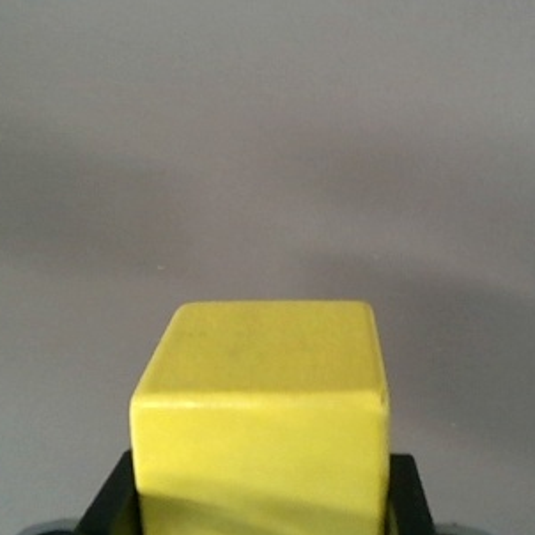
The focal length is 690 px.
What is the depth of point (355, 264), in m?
0.31
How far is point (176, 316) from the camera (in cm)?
17.1
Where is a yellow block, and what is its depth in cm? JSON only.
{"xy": [261, 399], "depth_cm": 13.3}
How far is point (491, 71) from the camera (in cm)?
27.6
